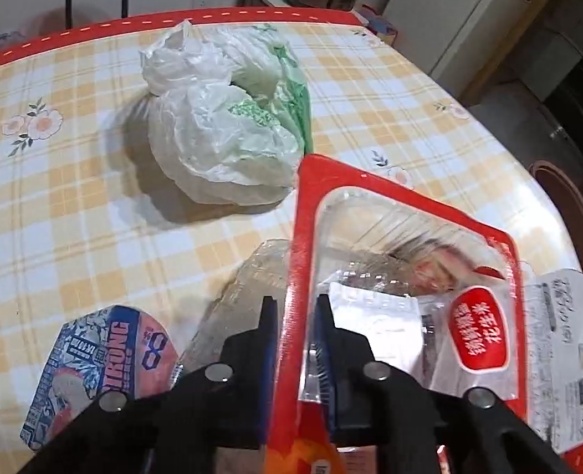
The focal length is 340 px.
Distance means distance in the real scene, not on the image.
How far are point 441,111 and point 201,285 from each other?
0.360 m

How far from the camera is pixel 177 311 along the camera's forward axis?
21.4cm

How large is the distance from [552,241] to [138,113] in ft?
1.541

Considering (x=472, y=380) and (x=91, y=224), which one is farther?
(x=91, y=224)

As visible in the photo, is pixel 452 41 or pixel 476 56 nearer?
pixel 452 41

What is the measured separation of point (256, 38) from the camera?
23.4cm

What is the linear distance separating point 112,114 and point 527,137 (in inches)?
107.49

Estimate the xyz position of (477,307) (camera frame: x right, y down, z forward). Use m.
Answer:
(0.082, 0.032, 0.133)

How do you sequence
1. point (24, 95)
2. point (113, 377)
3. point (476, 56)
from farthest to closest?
point (476, 56) → point (24, 95) → point (113, 377)

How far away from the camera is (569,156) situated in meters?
2.283

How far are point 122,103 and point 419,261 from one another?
0.288m

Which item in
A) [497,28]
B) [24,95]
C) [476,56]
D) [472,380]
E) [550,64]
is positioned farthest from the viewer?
[550,64]

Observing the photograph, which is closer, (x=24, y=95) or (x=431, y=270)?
(x=431, y=270)

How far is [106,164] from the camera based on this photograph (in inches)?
9.67

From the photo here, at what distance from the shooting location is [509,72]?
2207mm

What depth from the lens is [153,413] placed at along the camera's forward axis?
68 millimetres

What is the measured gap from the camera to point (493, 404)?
0.063 metres

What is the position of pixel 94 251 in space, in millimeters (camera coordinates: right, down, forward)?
(-140, 11, 214)

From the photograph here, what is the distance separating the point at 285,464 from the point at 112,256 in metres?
0.190

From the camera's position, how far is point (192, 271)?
22.9 cm

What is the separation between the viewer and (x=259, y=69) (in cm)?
23.4

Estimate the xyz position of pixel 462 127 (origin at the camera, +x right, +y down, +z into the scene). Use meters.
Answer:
(0.217, -0.137, 0.379)

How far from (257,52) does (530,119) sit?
300.8 cm
